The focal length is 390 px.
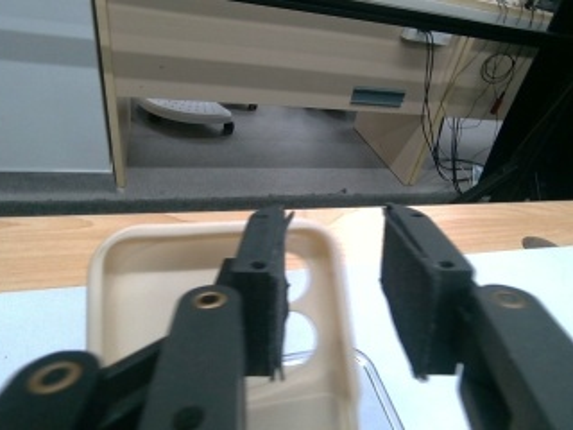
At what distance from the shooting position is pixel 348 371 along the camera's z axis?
0.422 ft

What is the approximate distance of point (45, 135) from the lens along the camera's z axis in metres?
1.182

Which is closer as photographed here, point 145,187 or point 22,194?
point 22,194

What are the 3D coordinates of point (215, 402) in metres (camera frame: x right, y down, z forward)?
(-0.009, 0.024, 0.049)

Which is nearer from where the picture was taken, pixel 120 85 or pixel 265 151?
pixel 120 85

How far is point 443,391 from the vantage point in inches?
8.67

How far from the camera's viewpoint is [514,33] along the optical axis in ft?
3.363

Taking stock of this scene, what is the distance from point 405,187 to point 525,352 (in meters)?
1.704

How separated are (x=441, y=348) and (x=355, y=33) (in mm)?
1326

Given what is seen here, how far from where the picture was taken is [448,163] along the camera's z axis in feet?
5.610

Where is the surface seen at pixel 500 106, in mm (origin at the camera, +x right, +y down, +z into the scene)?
(873, -442, 1552)

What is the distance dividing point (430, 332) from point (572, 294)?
1.000 feet

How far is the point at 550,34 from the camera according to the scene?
1054mm

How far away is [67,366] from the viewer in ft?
0.192

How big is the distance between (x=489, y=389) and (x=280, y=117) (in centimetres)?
207.4

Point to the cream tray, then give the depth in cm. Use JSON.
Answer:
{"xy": [140, 269], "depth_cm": 12.9}

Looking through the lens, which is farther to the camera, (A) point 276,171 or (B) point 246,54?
(A) point 276,171

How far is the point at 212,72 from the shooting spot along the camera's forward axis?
1.228 meters
